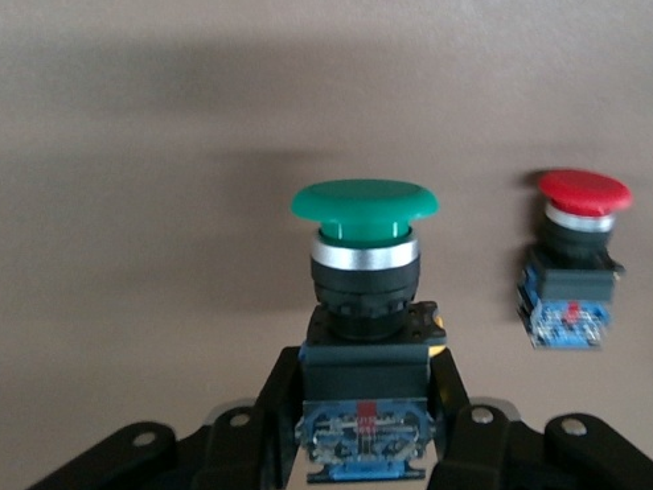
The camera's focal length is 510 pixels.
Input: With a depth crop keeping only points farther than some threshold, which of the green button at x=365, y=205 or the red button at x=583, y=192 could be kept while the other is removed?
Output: The red button.
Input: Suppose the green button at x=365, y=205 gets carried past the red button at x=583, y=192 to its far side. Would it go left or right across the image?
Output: Right.
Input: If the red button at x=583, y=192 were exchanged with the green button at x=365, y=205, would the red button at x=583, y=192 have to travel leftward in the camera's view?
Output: Yes.
